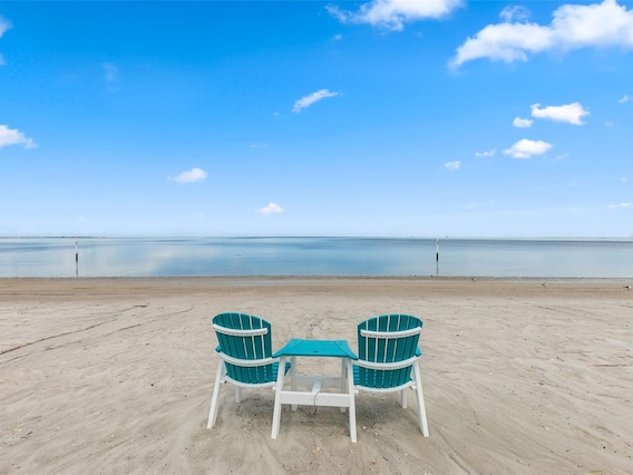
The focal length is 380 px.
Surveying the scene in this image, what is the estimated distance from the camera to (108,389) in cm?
513

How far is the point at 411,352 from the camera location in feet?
13.4

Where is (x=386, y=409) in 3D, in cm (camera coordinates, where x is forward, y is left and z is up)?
(458, -84, -210)

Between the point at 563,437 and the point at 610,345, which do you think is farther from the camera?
the point at 610,345

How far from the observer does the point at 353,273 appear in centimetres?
2512

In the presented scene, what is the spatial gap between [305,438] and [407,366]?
1.29 metres

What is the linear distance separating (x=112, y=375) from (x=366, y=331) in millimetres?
4131

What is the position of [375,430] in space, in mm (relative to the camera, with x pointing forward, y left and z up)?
(4070, -629, -2092)

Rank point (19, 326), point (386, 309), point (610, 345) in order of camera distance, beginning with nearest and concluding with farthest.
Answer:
point (610, 345) → point (19, 326) → point (386, 309)

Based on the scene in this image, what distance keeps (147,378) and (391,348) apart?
376 cm

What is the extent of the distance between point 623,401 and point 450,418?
2316 mm

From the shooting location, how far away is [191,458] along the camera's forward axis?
3560 millimetres

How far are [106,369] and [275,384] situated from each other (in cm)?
343

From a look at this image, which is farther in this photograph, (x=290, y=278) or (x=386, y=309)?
(x=290, y=278)

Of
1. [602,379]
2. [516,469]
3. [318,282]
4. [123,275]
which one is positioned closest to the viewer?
[516,469]

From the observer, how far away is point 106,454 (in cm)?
363

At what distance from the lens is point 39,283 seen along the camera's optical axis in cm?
1776

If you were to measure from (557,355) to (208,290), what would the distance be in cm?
1219

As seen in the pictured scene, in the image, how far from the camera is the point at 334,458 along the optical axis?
356cm

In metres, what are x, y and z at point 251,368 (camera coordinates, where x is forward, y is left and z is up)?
(4.05, 0.70, -1.42)

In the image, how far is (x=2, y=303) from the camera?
11732 millimetres

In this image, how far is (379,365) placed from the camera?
3909mm

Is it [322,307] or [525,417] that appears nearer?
[525,417]
